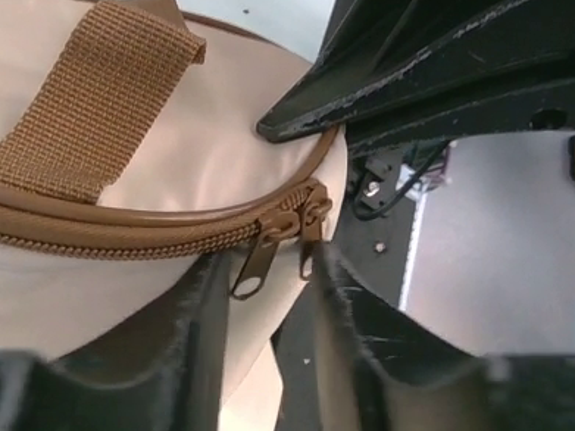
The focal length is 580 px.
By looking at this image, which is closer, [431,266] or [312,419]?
[312,419]

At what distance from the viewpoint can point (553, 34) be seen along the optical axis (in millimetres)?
138

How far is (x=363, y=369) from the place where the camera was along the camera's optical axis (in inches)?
2.78

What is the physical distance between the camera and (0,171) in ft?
0.417

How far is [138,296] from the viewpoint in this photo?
0.142m

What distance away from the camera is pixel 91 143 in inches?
5.38

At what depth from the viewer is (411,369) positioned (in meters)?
0.071

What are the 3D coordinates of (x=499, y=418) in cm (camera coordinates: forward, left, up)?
(3.5, -1.2, -1.2)

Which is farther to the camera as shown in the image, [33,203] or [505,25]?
[505,25]

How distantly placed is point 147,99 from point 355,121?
6.2cm

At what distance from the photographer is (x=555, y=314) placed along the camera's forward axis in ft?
2.327

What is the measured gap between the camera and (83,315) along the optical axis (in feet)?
0.471

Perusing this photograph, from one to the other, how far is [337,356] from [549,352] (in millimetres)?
685

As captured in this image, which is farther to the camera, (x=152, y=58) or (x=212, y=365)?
(x=152, y=58)

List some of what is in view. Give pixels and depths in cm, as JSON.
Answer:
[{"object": "zipper pulls", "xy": [261, 261], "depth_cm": 14.3}]

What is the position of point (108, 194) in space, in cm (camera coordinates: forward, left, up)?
(13.7, 4.3, 0.5)

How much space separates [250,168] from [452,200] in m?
0.500

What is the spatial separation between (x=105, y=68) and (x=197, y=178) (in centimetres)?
3.6
